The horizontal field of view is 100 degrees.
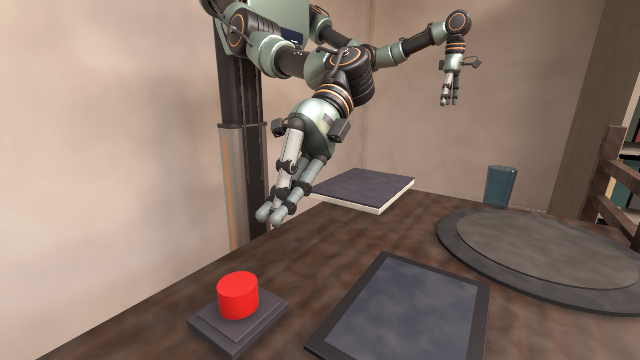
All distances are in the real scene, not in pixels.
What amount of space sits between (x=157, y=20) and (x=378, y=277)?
4.873ft

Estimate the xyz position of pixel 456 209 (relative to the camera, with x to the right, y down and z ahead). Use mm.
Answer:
(410, 89, 812)

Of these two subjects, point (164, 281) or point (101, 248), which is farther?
point (164, 281)

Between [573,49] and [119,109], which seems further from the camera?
[573,49]

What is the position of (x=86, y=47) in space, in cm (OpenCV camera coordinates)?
(-92.8, -52.6, 107.4)

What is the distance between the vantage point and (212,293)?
456mm

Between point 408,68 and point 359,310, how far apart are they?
2.97 meters

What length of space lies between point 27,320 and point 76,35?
113.3cm

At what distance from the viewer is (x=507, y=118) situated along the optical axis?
2.51m

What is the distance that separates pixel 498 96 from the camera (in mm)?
2512

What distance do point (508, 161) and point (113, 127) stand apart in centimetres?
305.6

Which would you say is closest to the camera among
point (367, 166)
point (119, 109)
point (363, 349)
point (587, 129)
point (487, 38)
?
point (363, 349)

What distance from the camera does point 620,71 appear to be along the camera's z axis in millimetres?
1439

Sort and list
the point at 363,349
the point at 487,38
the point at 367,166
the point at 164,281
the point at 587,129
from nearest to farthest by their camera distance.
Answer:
the point at 363,349
the point at 164,281
the point at 587,129
the point at 487,38
the point at 367,166

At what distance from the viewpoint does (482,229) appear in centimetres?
65.0

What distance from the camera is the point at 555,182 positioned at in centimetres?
238.1

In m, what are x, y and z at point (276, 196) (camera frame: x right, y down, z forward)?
(-0.052, 0.020, 0.324)

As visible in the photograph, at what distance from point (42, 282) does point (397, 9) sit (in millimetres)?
3380

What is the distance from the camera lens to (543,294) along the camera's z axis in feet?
1.46

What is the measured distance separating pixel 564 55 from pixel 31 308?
3670 millimetres

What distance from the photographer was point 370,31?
3.01m

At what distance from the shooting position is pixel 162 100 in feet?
4.41

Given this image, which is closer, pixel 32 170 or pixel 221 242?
pixel 32 170
